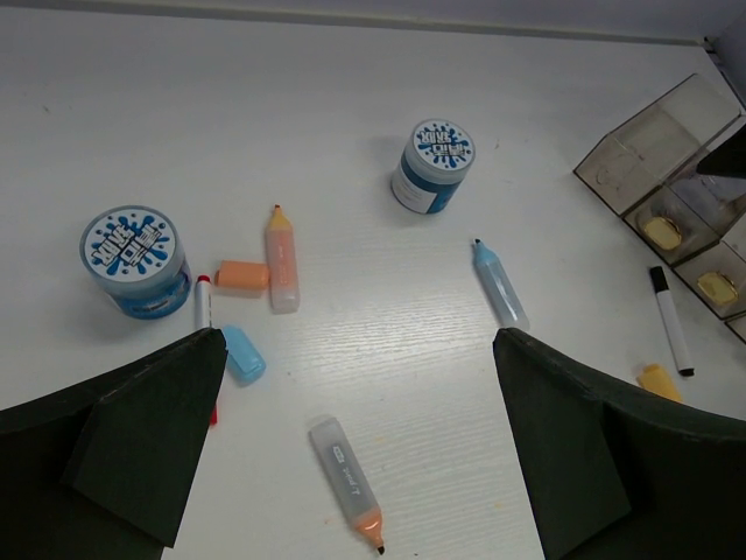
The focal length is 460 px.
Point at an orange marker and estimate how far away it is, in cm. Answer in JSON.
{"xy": [281, 244], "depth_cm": 40.1}
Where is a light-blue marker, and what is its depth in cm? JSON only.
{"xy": [501, 294], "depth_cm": 43.7}
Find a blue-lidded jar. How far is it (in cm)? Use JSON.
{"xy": [133, 257], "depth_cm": 30.6}
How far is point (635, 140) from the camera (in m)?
0.597
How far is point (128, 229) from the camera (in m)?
0.313
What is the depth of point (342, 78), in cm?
51.9
